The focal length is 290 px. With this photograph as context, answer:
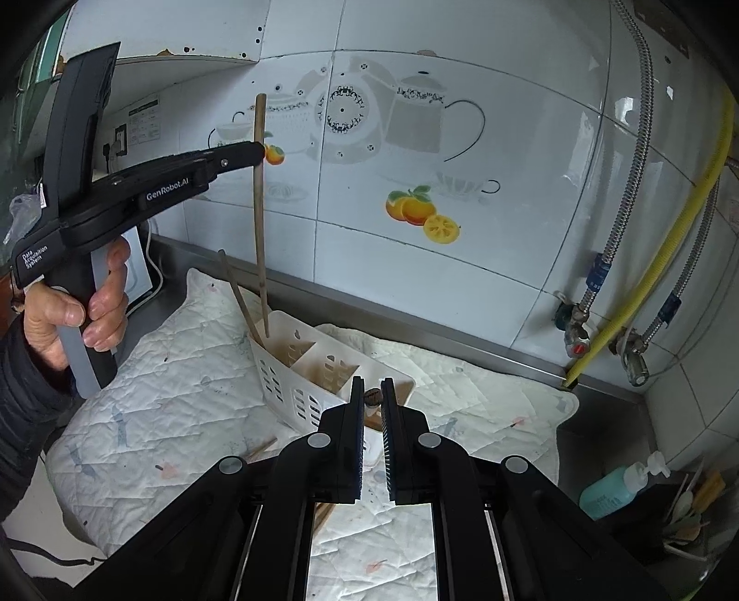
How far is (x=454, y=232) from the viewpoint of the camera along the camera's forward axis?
1.102 ft

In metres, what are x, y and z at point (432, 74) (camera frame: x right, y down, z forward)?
(0.072, -0.271, 0.229)

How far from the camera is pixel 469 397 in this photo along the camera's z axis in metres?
0.42

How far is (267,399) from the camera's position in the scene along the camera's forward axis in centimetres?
38.2

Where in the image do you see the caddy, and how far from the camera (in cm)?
(296, 375), 27.9 cm

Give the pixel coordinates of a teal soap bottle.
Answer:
(619,486)

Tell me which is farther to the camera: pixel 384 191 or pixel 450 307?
pixel 450 307

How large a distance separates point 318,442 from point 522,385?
40.0 cm

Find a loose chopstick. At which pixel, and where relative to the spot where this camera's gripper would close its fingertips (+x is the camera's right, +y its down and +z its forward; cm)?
[261, 450], offset (-14.5, 14.6, 20.4)

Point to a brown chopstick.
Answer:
(372, 395)

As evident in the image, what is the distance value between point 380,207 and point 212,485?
13.85 inches

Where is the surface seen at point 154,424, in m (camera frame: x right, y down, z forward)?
(-0.327, 0.167, 0.317)

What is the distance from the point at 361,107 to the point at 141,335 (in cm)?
58.7

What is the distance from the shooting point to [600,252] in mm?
267

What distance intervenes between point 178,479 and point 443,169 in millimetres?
519

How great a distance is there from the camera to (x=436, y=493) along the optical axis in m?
0.06

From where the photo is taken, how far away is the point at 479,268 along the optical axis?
0.35 meters

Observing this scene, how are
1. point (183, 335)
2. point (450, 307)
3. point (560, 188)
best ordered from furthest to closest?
point (183, 335)
point (450, 307)
point (560, 188)

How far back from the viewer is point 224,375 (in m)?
0.42

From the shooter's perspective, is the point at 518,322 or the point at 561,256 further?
the point at 518,322

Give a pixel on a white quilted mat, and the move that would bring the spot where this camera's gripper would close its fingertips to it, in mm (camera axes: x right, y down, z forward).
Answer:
(185, 407), offset (-284, 107, 227)

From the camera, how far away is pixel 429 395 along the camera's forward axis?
44.3cm
